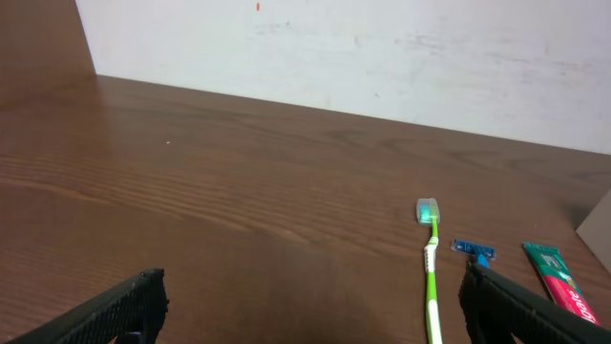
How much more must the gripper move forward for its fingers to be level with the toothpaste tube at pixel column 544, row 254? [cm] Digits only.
18.0
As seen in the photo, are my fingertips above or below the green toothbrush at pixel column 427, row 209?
Below.
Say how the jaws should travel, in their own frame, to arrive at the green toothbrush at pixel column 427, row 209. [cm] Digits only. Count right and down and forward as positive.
13.9, 12.5, 23.4
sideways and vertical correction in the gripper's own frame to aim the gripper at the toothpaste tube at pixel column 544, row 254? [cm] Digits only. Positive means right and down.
24.7, 14.5
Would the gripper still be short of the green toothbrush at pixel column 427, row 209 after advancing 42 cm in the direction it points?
No.
